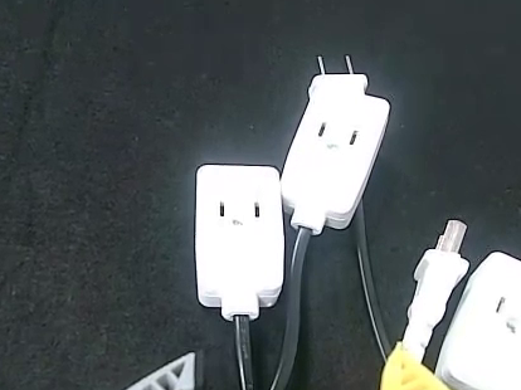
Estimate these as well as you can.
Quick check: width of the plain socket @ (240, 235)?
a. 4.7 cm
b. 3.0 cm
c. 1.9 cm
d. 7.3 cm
b
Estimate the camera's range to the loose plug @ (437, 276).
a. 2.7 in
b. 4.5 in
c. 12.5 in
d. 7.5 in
d
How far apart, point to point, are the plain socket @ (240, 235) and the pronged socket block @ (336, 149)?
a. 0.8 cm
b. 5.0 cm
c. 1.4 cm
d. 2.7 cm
b
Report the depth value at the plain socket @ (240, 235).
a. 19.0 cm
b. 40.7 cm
a
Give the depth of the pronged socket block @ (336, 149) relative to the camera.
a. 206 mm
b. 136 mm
a
